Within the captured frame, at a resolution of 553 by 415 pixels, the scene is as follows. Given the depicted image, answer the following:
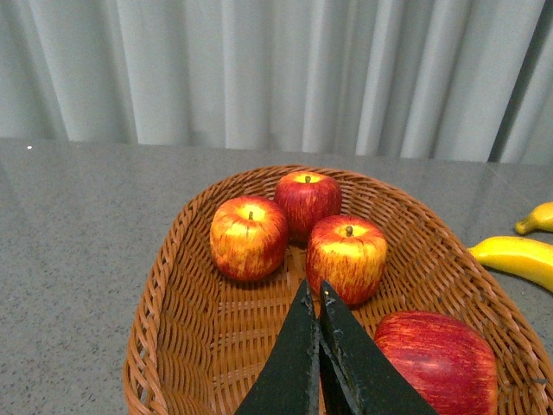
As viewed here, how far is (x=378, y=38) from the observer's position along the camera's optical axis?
536 mm

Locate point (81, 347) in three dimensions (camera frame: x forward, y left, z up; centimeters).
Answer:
(26.0, 14.8, -10.3)

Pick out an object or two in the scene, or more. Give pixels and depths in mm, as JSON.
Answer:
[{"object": "apple basket", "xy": [174, 295], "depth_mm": 238}]

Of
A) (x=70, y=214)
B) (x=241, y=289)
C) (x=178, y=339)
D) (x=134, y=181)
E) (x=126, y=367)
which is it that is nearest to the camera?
(x=126, y=367)

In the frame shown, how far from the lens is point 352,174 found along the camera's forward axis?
385mm

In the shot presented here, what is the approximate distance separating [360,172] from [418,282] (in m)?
0.299

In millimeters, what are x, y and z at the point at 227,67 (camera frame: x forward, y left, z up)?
(556, 79, 235)

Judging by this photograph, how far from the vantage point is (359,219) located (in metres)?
0.305

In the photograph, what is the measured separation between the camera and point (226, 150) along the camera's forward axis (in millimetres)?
629

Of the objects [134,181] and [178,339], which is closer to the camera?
[178,339]

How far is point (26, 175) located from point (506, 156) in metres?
0.810

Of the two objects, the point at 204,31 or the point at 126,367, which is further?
the point at 204,31

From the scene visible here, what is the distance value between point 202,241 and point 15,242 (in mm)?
224

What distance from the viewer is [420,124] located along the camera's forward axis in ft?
1.971

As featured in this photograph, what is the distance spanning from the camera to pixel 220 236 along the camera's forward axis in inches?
11.08

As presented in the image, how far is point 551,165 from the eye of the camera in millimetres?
660

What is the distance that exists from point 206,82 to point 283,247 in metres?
0.427

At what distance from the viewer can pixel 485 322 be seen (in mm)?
227
